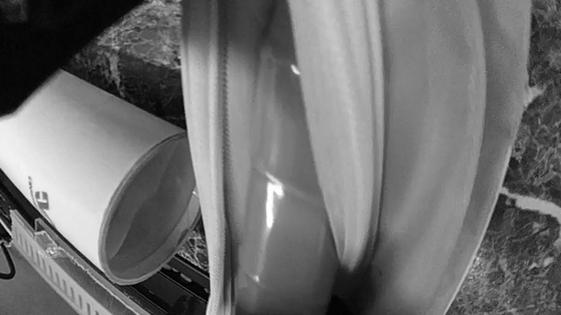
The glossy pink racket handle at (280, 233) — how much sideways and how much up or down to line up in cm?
0.5 cm right / 4.1 cm up
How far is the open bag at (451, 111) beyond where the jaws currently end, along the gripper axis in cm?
approx. 2.8 cm
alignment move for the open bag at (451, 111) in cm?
6.5 cm right / 5.8 cm up
